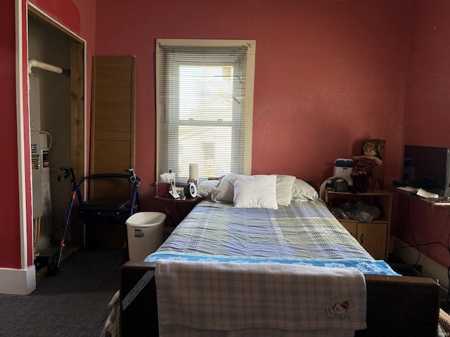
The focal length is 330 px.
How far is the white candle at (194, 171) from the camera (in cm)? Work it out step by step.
Opposite edges: (193, 163), (193, 180)
Physical span ≈ 18.4 cm
Span in the image = 180 - 163 = 17 px
Depth = focal length · physical span / span in the image = 330 · 18.4 / 17 = 357.2 cm
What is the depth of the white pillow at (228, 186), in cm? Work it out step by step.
Opposite edges: (211, 200), (246, 175)
Physical span ≈ 41.0 cm
Span in the image = √((246 - 211)² + (200 - 175)²) = 43 px
Depth = focal length · physical span / span in the image = 330 · 41.0 / 43 = 314.7 cm
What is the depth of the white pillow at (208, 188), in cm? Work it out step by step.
Opposite edges: (197, 185), (217, 185)
Physical span ≈ 19.4 cm
Span in the image = 217 - 197 = 20 px
Depth = focal length · physical span / span in the image = 330 · 19.4 / 20 = 320.1 cm
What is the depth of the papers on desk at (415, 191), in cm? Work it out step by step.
Opposite edges: (401, 186), (437, 198)
Physical span ≈ 31.8 cm
Span in the image = √((437 - 401)² + (198 - 186)²) = 38 px
Depth = focal length · physical span / span in the image = 330 · 31.8 / 38 = 276.2 cm
